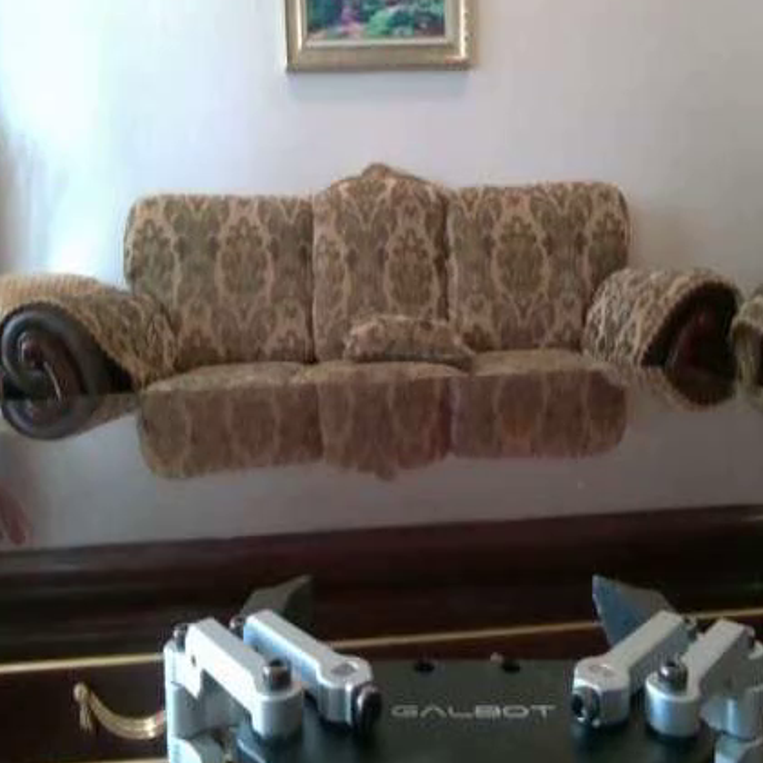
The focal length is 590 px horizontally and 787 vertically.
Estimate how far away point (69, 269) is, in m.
2.632
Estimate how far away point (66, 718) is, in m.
0.647
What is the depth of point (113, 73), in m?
2.539
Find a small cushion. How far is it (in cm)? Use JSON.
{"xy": [387, 336], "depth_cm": 195.8}
